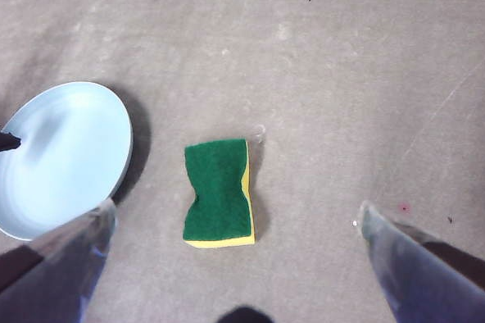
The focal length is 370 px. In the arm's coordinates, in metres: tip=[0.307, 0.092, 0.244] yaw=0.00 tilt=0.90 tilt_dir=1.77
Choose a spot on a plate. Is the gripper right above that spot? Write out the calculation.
Plate: pixel (70, 164)
Spot straight below the gripper: (297, 292)
Gap right in the image ≈ -0.265 m
Gap up in the image ≈ 0.149 m
Image right, in the arm's axes = (cos(yaw), sin(yaw)) = (cos(0.00), sin(0.00)) = (1.000, 0.000)
Image up, in the arm's axes = (-sin(yaw), cos(yaw)) = (0.000, 1.000)
Move = gap right * image right + gap up * image up = -0.265 * (1.000, 0.000) + 0.149 * (0.000, 1.000) = (-0.265, 0.149) m
Goal = tip + move = (0.307, 0.092) + (-0.265, 0.149) = (0.042, 0.241) m
Distance to move = sqrt((-0.265)^2 + 0.149^2) = 0.304 m
Lined up (within 0.02 m)? 0.304 >= 0.02, so no
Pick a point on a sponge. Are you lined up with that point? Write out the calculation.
Sponge: pixel (210, 175)
Spot straight below the gripper: (297, 292)
Gap right in the image ≈ -0.075 m
Gap up in the image ≈ 0.104 m
Image right, in the arm's axes = (cos(yaw), sin(yaw)) = (cos(0.00), sin(0.00)) = (1.000, 0.000)
Image up, in the arm's axes = (-sin(yaw), cos(yaw)) = (0.000, 1.000)
Move = gap right * image right + gap up * image up = -0.075 * (1.000, 0.000) + 0.104 * (0.000, 1.000) = (-0.075, 0.104) m
Goal = tip + move = (0.307, 0.092) + (-0.075, 0.104) = (0.232, 0.196) m
Distance to move = sqrt((-0.075)^2 + 0.104^2) = 0.128 m
Lined up (within 0.02 m)? 0.128 >= 0.02, so no
